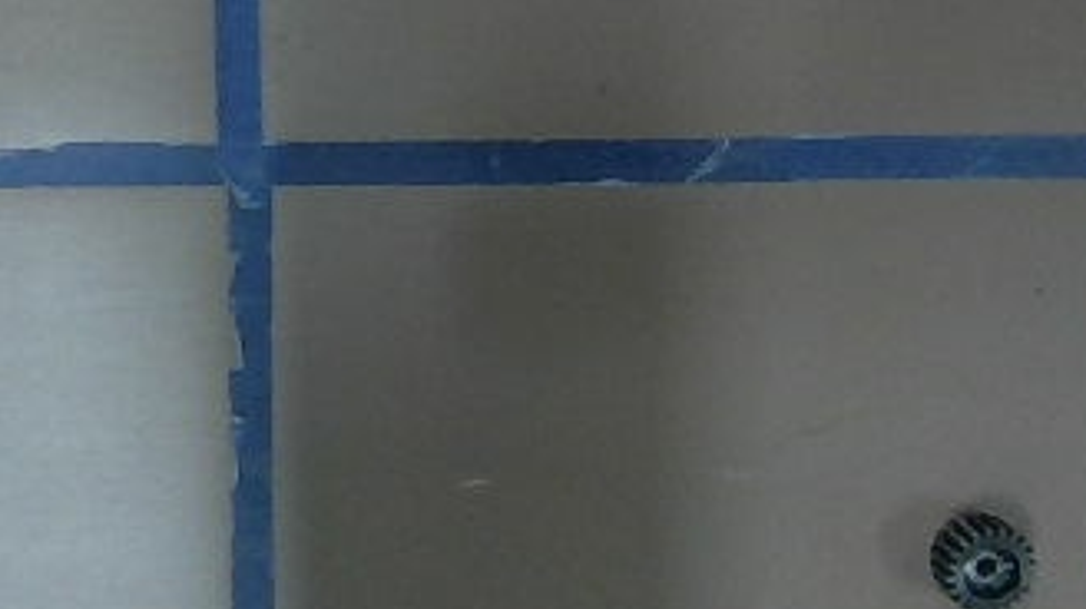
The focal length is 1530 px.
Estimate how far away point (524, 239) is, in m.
0.329
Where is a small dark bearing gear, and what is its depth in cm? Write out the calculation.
Location: (978, 554)
Opposite edges: (944, 525), (1019, 600)
Apparent size = sqrt((1019 - 944)^2 + (600 - 525)^2) = 106 px
True size ≈ 2.4 cm
Distance = focal length * true size / apparent size = 1530 * 2.4 / 106 = 34.6 cm
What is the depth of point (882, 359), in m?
0.336
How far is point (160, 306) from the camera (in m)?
0.330
